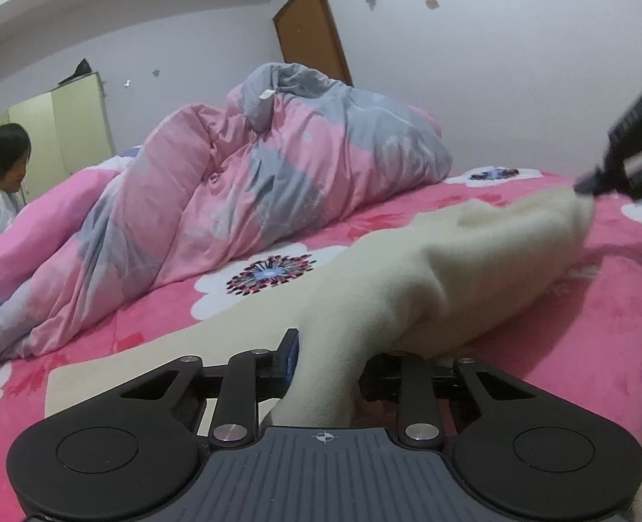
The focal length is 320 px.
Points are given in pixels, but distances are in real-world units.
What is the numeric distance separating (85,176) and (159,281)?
0.319 m

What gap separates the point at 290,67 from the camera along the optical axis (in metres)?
0.747

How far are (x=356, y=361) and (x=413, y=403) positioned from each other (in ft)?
0.098

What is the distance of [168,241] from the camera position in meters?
0.530

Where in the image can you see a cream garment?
(394, 272)

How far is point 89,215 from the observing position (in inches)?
19.93

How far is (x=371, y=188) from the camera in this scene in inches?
25.87

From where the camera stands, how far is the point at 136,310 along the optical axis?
449 mm

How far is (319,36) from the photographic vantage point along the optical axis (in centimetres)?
199.7

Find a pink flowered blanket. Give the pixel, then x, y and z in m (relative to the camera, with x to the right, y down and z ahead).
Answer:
(585,315), at (0.193, 0.040, 0.176)

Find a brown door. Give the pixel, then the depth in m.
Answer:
(312, 41), 2.095 m

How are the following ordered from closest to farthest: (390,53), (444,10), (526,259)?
(526,259) < (444,10) < (390,53)

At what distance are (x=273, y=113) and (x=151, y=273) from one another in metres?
0.441

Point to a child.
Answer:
(4,162)

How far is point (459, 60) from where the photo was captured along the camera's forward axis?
4.171 ft

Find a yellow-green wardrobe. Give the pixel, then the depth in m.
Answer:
(65, 123), 1.492 m

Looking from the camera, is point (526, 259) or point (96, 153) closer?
point (526, 259)

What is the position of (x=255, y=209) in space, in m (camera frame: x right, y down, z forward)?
(-0.111, -0.087, 0.542)

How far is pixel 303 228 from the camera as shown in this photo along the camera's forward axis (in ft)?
1.937

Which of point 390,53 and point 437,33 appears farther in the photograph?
point 390,53

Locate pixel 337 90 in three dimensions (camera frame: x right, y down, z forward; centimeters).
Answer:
(4.4, -46.9, 81.0)

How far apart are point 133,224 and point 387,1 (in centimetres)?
185.0
